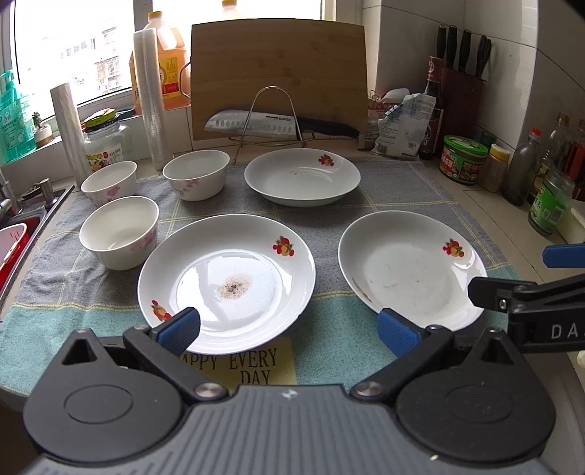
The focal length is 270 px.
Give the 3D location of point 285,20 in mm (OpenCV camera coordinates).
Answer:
(-9, -445, 404)

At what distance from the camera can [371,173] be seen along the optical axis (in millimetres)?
487

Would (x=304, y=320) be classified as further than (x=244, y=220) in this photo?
No

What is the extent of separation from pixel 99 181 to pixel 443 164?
690 millimetres

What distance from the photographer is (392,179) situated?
47.2 centimetres

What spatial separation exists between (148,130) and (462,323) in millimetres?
589

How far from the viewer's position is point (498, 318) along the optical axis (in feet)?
0.797

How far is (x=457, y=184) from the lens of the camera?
0.479 m

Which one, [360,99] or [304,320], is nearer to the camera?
[304,320]

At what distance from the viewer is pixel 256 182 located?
420 millimetres

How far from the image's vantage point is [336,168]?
459 millimetres

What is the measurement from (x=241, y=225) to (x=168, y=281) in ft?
0.360

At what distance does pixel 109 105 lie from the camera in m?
0.544

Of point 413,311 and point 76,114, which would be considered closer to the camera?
point 413,311

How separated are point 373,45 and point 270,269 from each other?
1.905 ft

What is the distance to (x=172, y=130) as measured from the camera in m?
0.537

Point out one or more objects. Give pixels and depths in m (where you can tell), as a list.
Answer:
- cloth (329, 350): 0.231 m
- window (84, 48)

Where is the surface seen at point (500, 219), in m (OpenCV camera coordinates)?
(0.392, -0.048, 0.393)
